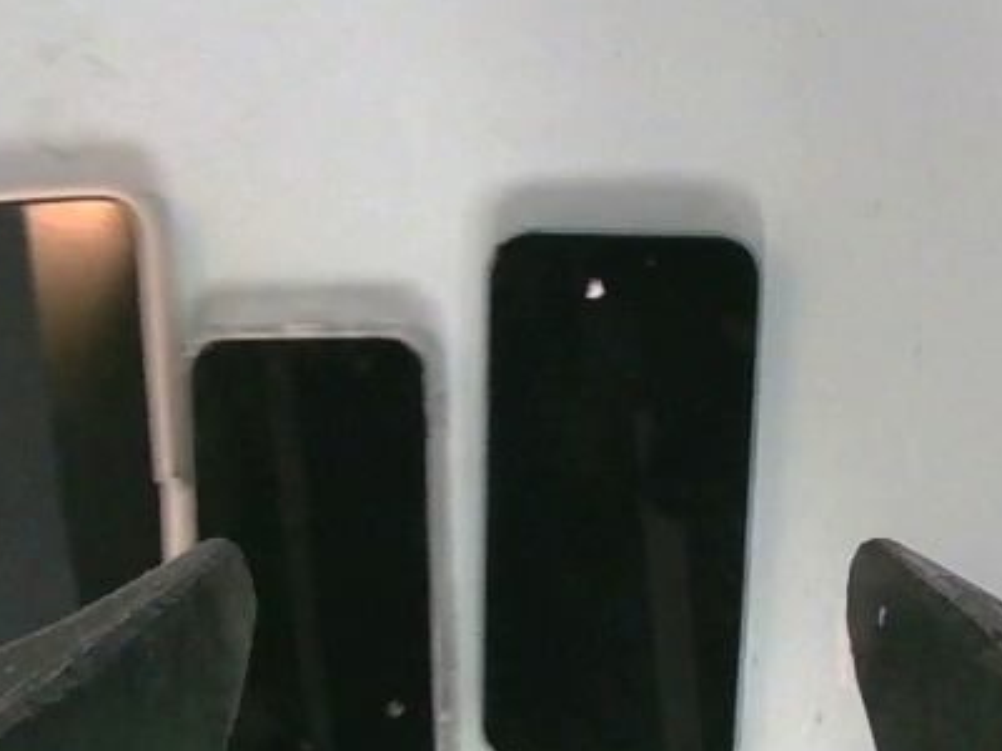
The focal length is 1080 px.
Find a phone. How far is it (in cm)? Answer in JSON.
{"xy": [624, 311], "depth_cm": 27.9}
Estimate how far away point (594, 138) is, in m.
0.283
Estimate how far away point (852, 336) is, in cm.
27.7
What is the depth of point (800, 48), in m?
0.272
